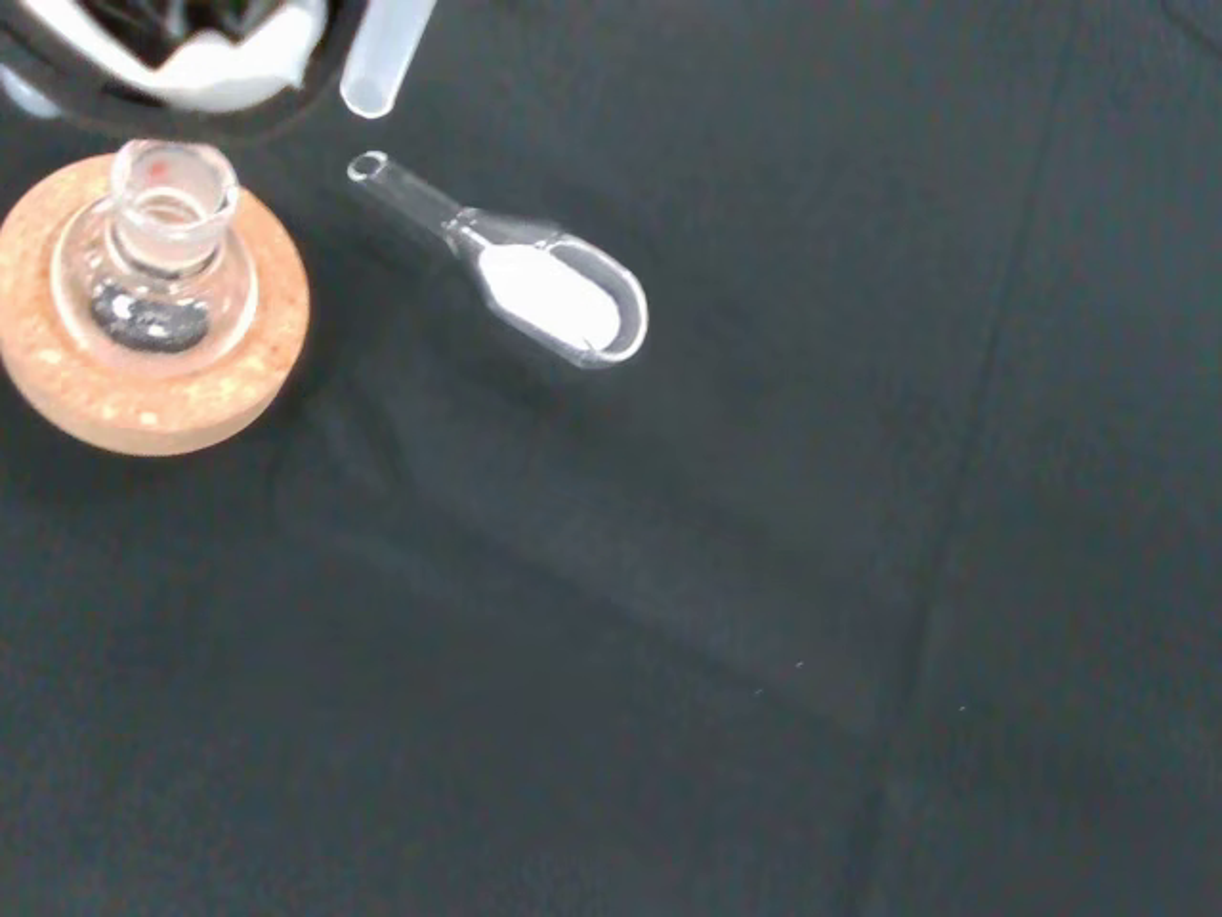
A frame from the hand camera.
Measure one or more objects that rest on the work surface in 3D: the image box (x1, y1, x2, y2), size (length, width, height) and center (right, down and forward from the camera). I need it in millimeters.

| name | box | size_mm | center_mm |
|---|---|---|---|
| translucent plastic tube | [348, 151, 649, 369] | [106, 34, 18] | [-35, -67, 380] |

